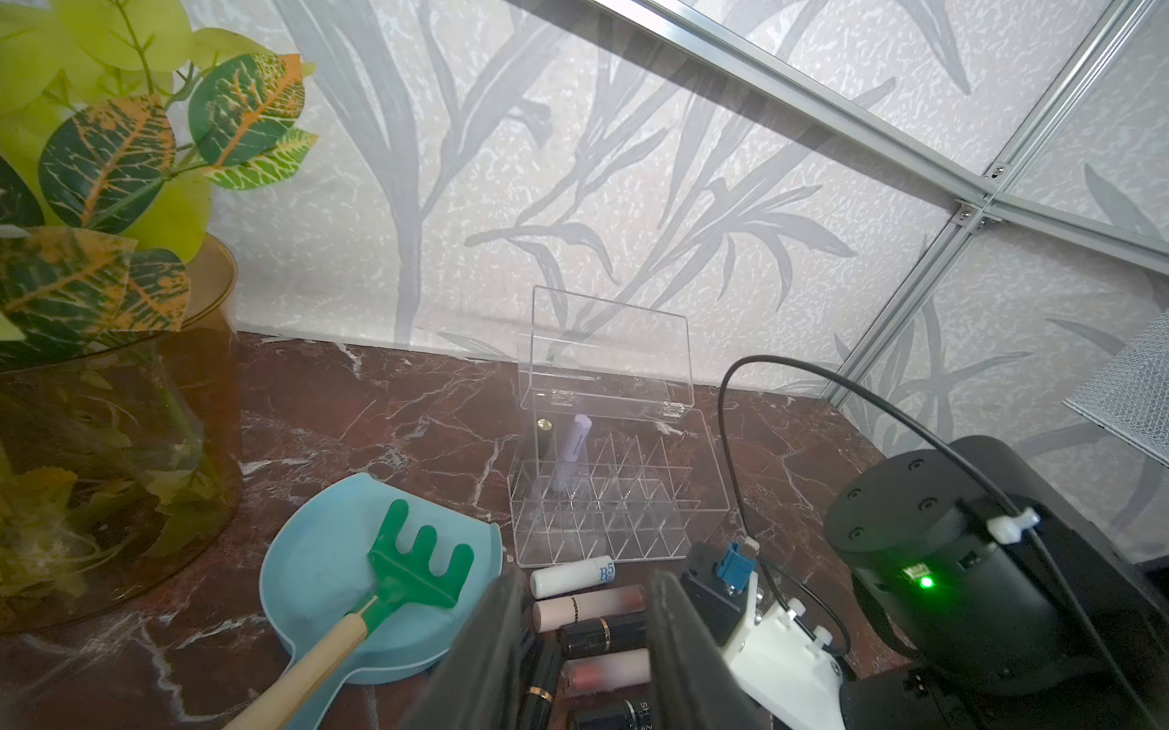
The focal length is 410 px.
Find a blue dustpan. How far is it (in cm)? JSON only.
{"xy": [316, 569], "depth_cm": 27.6}
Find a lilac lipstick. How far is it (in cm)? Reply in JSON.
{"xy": [572, 449], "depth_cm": 37.1}
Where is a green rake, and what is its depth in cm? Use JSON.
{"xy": [418, 561], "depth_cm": 28.7}
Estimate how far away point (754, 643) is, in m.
0.206
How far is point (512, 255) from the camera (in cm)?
51.4
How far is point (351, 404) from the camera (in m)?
0.402
